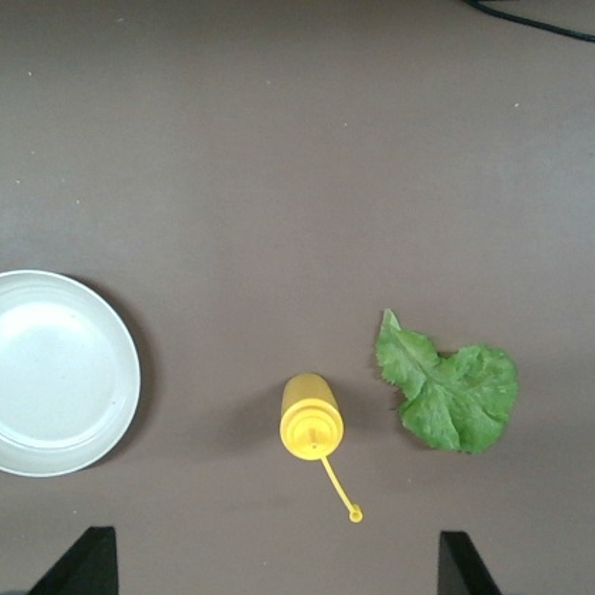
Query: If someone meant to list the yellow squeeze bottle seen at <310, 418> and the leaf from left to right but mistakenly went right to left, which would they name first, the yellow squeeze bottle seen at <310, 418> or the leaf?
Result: the leaf
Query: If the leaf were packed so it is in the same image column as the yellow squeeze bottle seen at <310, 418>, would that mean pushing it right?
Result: no
